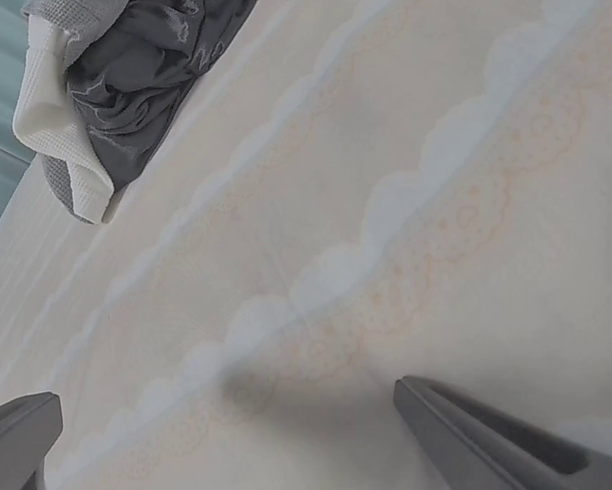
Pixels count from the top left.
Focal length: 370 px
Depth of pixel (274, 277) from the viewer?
12.0 cm
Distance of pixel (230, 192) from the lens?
15.5 cm
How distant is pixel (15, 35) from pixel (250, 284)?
159.7 cm
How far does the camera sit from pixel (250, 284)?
12.6 cm
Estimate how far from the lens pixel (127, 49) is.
20.4 cm
